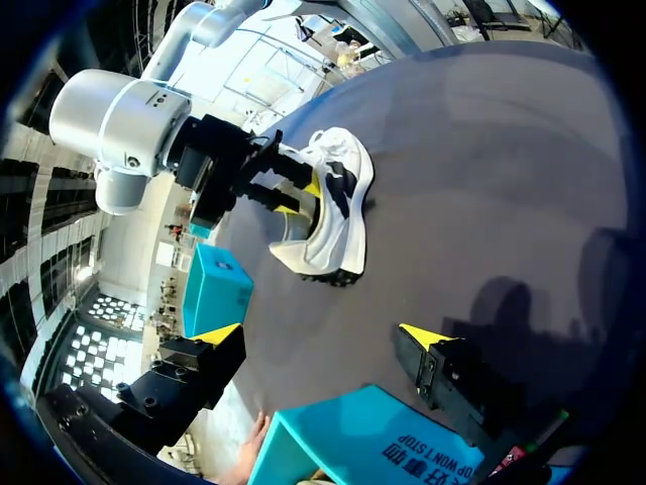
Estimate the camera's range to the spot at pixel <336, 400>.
6.9 inches
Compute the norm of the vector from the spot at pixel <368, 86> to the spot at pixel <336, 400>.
23.8 inches
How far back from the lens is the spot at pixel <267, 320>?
17.7 inches
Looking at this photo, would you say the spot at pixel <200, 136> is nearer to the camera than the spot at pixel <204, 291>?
yep
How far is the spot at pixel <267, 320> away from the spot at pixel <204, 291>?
7.1 inches
